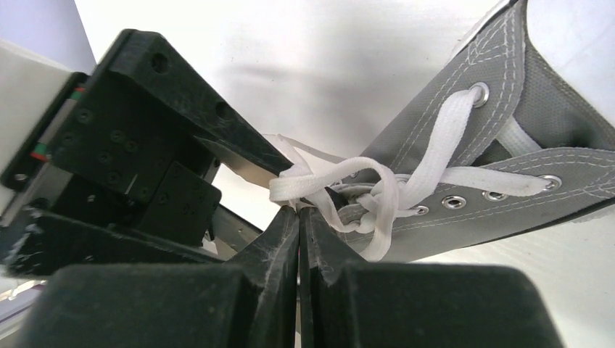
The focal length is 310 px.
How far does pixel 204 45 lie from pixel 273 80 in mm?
104

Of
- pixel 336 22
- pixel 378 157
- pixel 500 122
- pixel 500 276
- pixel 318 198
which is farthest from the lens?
pixel 336 22

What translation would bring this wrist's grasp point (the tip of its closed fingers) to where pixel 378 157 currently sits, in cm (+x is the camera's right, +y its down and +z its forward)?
(4.1, -2.6, 1.4)

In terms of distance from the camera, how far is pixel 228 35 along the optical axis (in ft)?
0.913

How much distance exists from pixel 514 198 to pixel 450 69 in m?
0.057

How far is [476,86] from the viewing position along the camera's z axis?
0.115 m

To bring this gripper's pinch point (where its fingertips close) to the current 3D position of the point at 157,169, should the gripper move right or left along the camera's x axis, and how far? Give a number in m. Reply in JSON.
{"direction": "left", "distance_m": 0.067}

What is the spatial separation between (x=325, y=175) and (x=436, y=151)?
45 millimetres

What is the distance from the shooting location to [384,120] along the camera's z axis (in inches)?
7.88

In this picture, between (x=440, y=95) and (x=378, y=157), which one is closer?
(x=440, y=95)

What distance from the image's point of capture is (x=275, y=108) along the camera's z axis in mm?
270

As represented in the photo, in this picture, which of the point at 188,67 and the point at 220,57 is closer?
the point at 188,67

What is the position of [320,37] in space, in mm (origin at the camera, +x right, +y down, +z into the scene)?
(11, -91, 210)

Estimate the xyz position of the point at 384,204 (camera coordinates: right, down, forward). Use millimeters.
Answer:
(34, 14, 134)

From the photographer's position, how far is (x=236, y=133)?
14.4 centimetres

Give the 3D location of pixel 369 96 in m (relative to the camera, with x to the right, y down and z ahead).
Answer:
(0.041, -0.049, 0.201)

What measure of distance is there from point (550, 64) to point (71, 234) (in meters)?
0.169

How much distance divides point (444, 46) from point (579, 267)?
128 millimetres

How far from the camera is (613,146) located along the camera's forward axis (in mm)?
98

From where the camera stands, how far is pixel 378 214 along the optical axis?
0.140 m

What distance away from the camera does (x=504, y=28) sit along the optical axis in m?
0.106

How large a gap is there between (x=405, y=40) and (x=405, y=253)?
0.391 feet

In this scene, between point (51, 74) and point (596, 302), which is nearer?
point (51, 74)

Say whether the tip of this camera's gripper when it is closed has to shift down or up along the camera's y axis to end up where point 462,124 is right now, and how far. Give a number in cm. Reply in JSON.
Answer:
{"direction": "up", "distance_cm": 3.6}

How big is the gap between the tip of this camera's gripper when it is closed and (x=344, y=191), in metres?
0.025

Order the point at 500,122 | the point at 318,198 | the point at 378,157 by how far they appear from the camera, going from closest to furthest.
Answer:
the point at 500,122, the point at 318,198, the point at 378,157

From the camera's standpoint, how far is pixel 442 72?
12.8 cm
